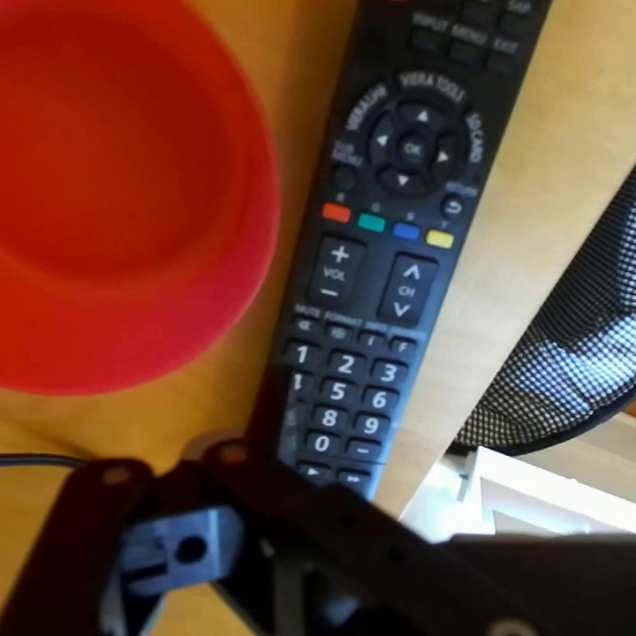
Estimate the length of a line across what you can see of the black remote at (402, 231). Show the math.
True size ≈ 4.7 cm
Edge pixels: (310, 199), (460, 251)
Size in pixels = √((460 − 310)² + (251 − 199)²) = 159 px
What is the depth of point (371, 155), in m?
0.181
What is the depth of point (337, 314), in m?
0.201
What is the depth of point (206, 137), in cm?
19.8
